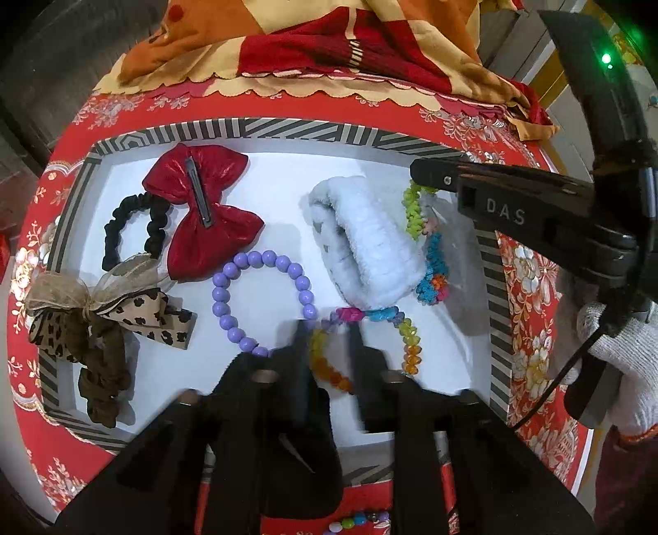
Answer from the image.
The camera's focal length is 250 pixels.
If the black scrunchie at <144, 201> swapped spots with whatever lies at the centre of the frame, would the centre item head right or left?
left

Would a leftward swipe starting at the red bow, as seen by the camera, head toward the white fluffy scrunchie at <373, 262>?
no

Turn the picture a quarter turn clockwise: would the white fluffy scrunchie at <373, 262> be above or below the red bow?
below

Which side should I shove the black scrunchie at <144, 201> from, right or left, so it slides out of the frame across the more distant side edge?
left

